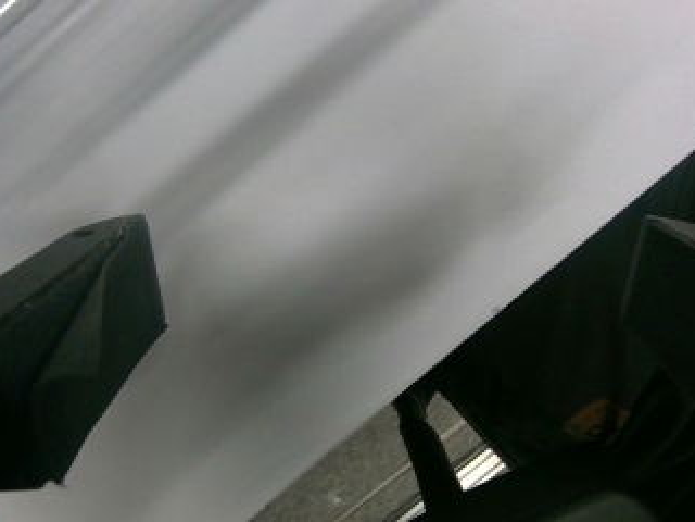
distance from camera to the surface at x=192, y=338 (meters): 0.112
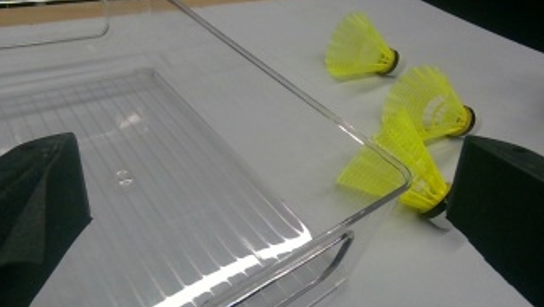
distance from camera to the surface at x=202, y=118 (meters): 0.290
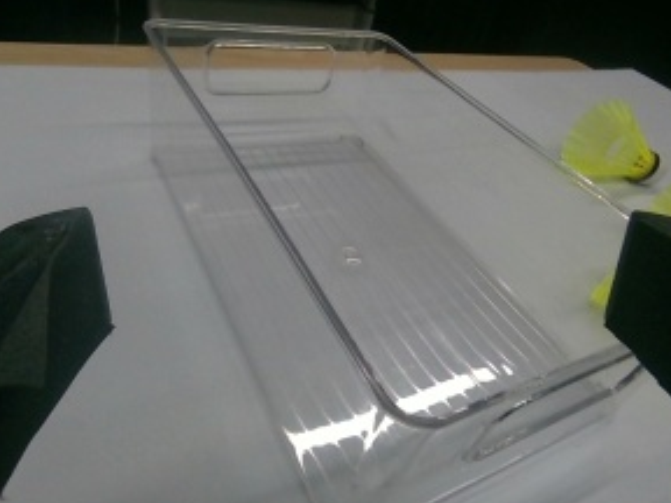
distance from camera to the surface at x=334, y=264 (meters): 0.269
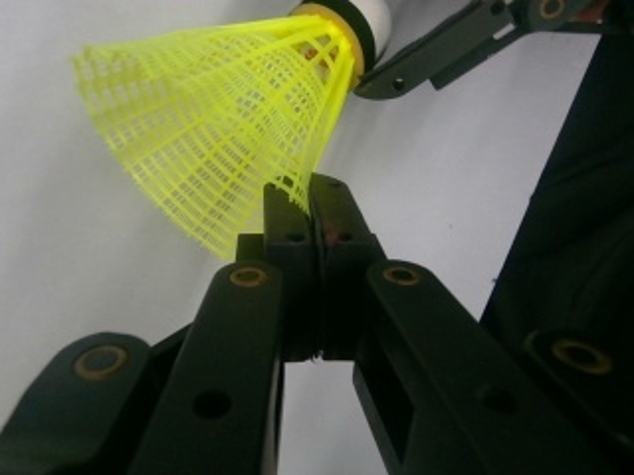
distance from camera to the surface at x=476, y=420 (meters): 0.050
